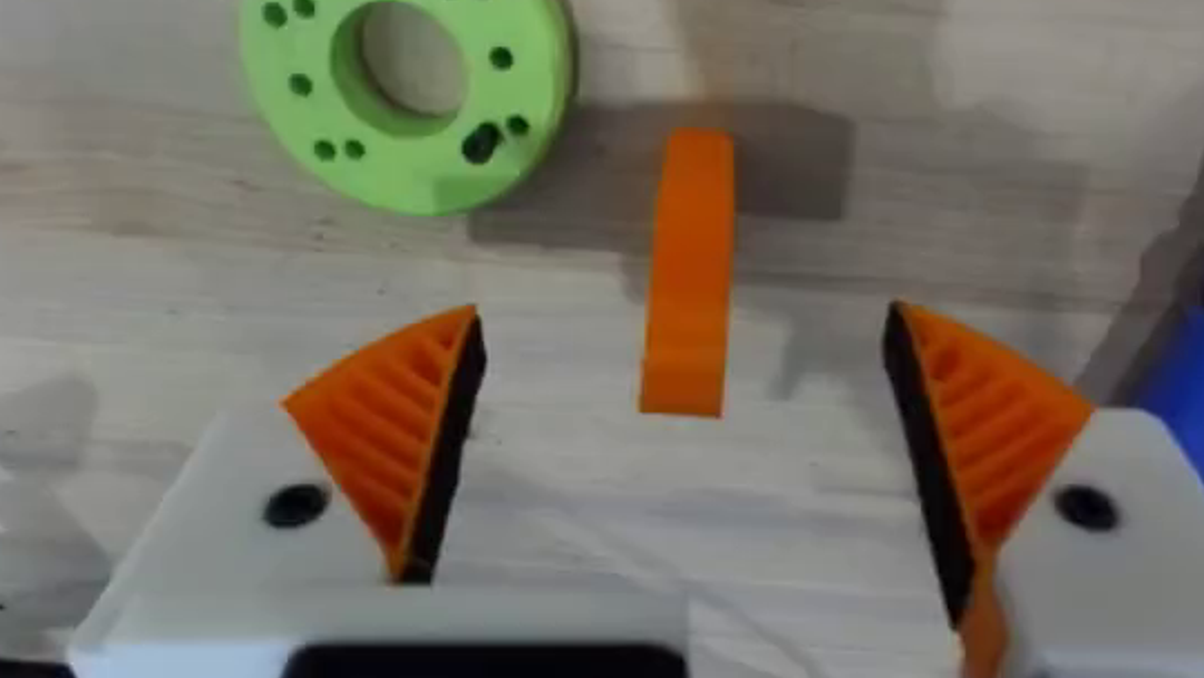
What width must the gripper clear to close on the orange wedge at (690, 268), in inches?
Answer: 0.8 inches
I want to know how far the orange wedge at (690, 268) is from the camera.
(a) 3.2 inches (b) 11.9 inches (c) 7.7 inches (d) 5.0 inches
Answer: c
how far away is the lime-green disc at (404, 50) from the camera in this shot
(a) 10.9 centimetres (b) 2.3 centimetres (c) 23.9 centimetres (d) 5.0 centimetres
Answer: c
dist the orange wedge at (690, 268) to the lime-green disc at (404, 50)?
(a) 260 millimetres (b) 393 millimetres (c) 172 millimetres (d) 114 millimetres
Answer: d
